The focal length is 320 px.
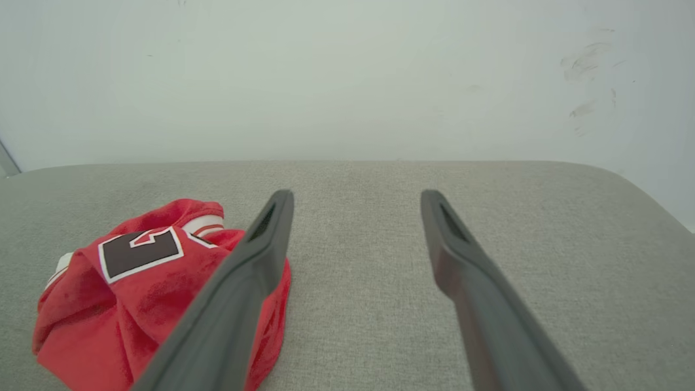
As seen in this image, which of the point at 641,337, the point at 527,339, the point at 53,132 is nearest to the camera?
the point at 527,339

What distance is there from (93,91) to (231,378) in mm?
890

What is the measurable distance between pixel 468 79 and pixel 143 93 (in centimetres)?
69.0

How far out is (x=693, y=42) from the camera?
506mm

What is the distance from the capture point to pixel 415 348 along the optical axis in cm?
24.6

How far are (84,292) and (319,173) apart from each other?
324 millimetres

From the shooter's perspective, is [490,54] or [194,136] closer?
[490,54]

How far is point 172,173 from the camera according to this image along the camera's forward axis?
520 millimetres

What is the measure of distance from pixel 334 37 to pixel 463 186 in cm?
37.1

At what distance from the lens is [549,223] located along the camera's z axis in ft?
1.16

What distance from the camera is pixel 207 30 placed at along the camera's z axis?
0.60m

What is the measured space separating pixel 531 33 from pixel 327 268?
0.54 meters

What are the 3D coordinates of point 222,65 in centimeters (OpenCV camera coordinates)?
(-25.3, -26.3, 63.6)

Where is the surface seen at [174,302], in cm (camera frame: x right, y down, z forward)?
(-10.7, 6.6, 20.0)

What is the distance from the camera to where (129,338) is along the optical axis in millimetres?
190

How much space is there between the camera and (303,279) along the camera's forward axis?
0.997ft

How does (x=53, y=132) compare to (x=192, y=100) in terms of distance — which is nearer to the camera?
(x=192, y=100)

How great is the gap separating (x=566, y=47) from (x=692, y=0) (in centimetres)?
20.8

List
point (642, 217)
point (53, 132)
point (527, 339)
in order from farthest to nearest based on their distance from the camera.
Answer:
point (53, 132)
point (642, 217)
point (527, 339)

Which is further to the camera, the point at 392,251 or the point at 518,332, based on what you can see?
the point at 392,251

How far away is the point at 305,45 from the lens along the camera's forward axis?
0.60 metres

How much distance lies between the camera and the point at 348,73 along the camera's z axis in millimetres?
615

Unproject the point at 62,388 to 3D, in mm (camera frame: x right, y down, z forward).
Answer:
(-219, 149, 242)
